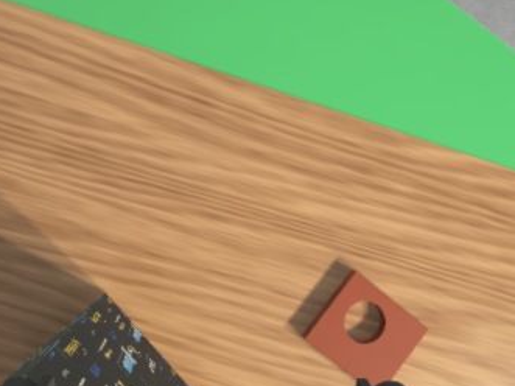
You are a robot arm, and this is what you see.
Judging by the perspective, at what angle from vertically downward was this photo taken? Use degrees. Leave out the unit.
11

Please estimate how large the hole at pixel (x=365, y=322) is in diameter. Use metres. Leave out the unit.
0.027

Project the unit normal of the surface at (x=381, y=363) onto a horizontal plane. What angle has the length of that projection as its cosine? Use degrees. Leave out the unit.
90

